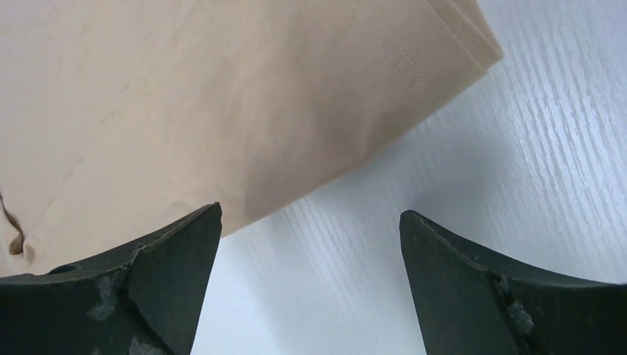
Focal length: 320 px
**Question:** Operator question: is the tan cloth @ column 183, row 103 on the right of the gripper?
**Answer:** no

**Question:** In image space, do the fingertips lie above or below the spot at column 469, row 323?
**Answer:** In the picture, the fingertips are above the spot at column 469, row 323.

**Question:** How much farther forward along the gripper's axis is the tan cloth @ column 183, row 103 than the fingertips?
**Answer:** Around 77 millimetres forward.

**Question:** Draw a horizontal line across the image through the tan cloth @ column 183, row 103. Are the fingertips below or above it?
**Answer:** In the image, the fingertips are below the tan cloth @ column 183, row 103.

